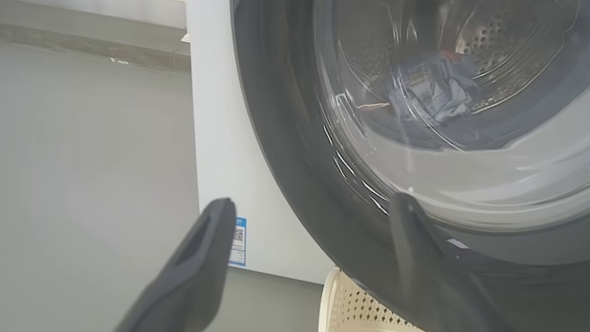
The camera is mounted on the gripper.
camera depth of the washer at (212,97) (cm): 49.2
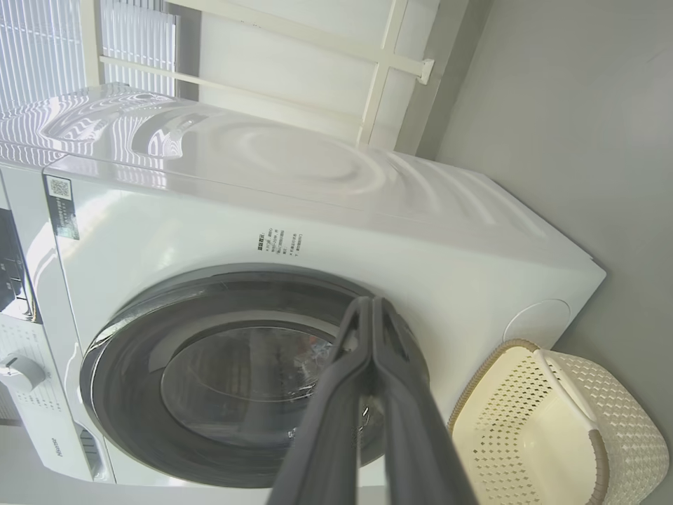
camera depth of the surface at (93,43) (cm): 108.8
